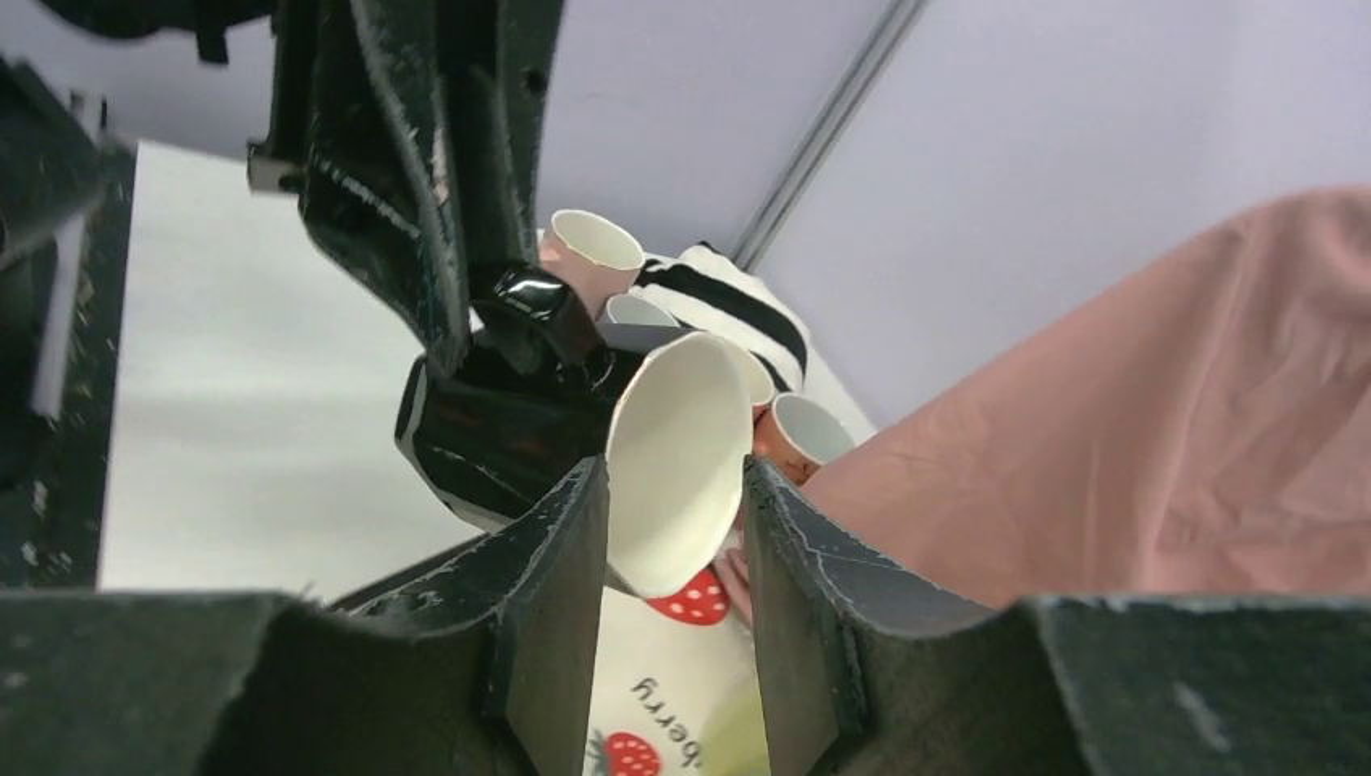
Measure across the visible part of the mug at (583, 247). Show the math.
Real span: about 8.6 cm
Endpoints: (553, 216), (626, 291)
Span in the image = sqrt((626 - 553)^2 + (291 - 216)^2) = 105 px
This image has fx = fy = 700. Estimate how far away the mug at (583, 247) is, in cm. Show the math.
Distance from the camera = focal length * real span / span in the image = 700 * 8.6 / 105 = 57.3 cm
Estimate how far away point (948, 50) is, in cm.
78.6
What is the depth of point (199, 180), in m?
0.558
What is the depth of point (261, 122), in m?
0.636
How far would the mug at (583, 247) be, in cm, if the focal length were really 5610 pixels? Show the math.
Distance from the camera = focal length * real span / span in the image = 5610 * 8.6 / 105 = 459.5 cm
